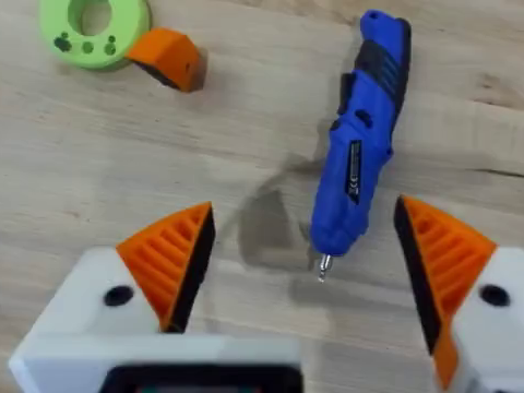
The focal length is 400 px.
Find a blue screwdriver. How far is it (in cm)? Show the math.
Position in the image: (373, 86)
Edges: (329, 141), (391, 154)
Apparent size = √((391 − 329)² + (154 − 141)²) = 63 px
Real size ≈ 5.4 cm
Depth = focal length × real size ÷ apparent size = 400 × 5.4 ÷ 63 = 34.3 cm
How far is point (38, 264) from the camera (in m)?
0.363
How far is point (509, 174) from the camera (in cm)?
36.0
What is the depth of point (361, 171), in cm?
31.7
